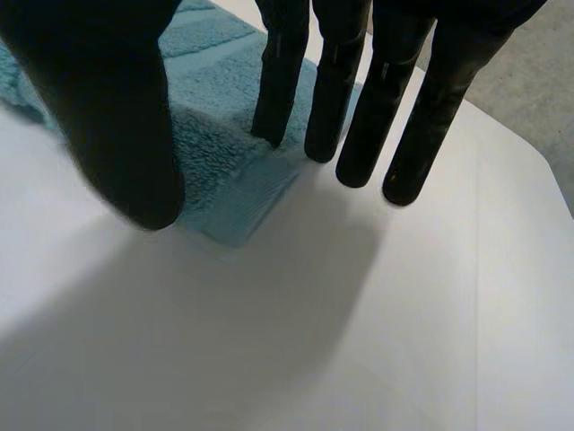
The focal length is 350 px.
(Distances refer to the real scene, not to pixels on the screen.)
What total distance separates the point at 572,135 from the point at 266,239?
582 millimetres

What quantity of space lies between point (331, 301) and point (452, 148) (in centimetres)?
26.4

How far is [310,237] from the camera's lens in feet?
0.51

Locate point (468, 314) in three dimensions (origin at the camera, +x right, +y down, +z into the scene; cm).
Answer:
(9.2, 5.1, 17.4)

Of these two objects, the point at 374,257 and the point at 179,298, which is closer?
the point at 179,298

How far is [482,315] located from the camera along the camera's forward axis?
0.18 metres

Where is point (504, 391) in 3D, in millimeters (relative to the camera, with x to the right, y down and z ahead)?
(95, 77, 151)

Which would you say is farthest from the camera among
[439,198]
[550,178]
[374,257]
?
[550,178]

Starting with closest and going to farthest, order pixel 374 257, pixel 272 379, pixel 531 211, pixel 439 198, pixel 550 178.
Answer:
pixel 272 379
pixel 374 257
pixel 439 198
pixel 531 211
pixel 550 178

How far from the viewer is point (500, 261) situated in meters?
0.23

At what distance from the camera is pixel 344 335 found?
0.13 metres

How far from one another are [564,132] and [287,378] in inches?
23.81

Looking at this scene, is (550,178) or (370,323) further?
(550,178)

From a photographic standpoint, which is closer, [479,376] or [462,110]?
[479,376]

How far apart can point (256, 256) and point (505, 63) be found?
549mm

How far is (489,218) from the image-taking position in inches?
10.46

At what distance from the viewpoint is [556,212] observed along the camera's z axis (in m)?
0.36

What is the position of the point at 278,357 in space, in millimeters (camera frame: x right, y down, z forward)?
(-2, 46, 111)

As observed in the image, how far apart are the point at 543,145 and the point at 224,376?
61.9cm

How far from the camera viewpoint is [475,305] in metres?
0.18

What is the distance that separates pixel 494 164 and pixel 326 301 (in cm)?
32.1

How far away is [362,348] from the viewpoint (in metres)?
0.13

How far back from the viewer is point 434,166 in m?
0.28
